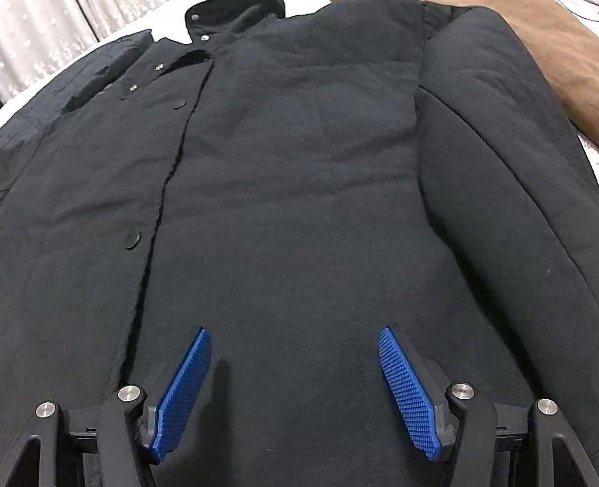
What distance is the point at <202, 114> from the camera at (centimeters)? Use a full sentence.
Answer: The picture puts the point at <202, 114> at a depth of 27.4 centimeters.
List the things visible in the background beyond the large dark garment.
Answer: There is a pale patterned curtain, a white surface and a piece of brown fabric.
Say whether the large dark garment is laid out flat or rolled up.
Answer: laid out flat
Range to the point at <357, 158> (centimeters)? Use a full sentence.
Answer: The depth of the point at <357, 158> is 20.6 centimeters.
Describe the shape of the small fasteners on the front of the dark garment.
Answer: The fasteners are small and round.
